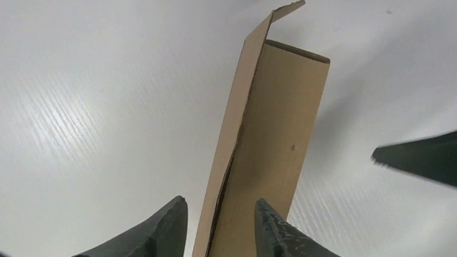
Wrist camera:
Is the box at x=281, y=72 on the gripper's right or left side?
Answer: The box at x=281, y=72? right.
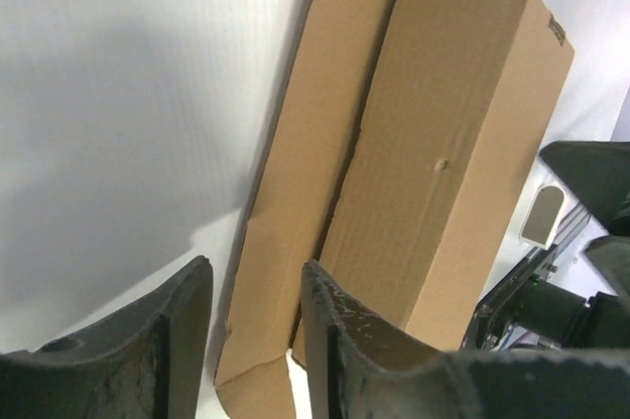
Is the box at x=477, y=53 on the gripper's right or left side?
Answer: The box at x=477, y=53? right.
